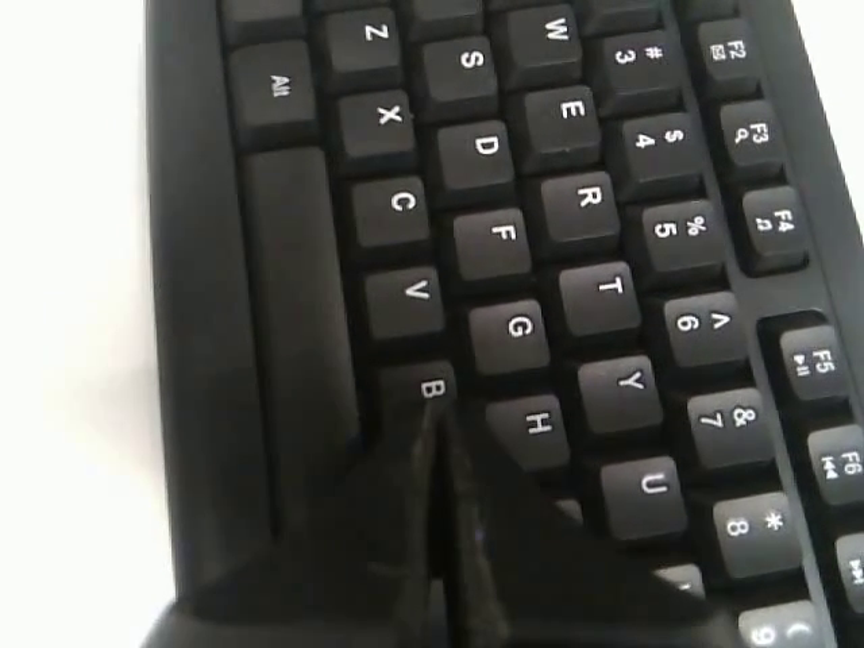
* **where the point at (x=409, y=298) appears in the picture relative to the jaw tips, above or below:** Above
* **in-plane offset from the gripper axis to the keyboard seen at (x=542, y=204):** Right by 0.8 inches, up by 1.8 inches
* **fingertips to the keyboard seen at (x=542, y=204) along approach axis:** 1.2 inches
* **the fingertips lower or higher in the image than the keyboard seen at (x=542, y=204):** Lower
